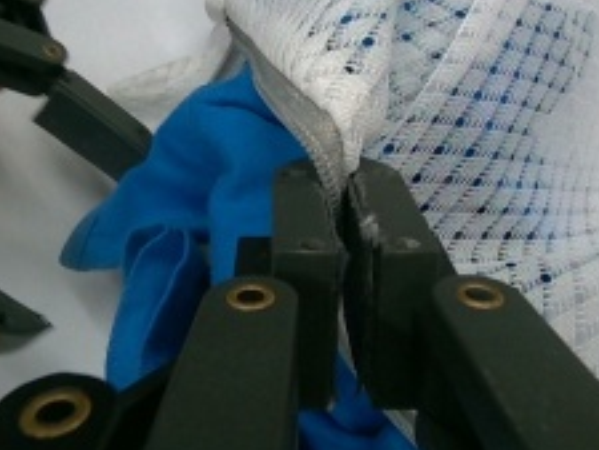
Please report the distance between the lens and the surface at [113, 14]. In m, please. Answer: 0.271
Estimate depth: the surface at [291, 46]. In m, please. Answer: 0.121
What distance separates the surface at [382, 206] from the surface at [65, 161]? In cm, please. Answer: 18.6
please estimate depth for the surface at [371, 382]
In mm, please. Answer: 82
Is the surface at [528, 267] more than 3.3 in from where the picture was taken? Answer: Yes
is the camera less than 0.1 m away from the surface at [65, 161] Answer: No
